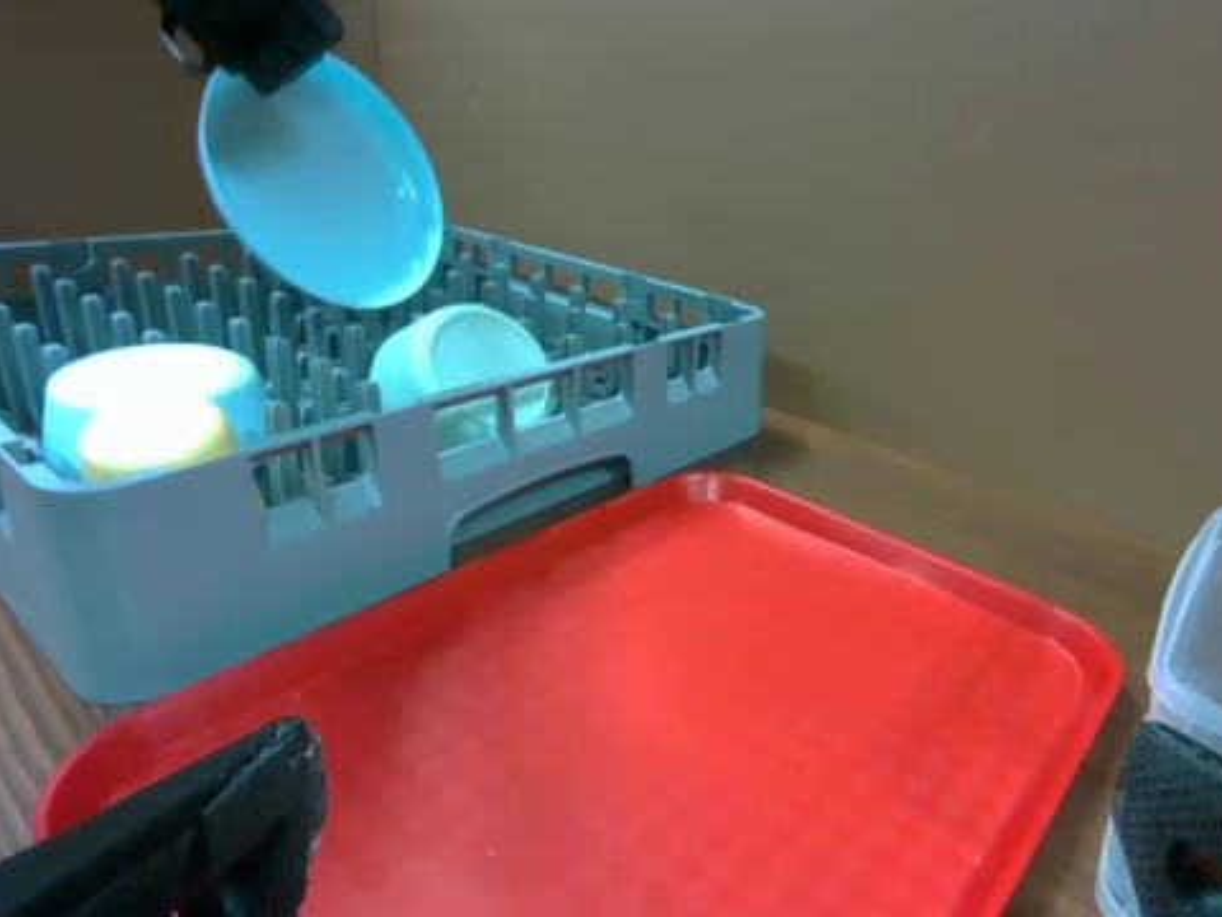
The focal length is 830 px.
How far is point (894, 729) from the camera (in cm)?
37.5
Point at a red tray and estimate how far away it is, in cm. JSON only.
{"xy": [709, 711], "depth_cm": 37.6}
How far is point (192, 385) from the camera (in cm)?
42.7
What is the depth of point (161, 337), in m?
0.612
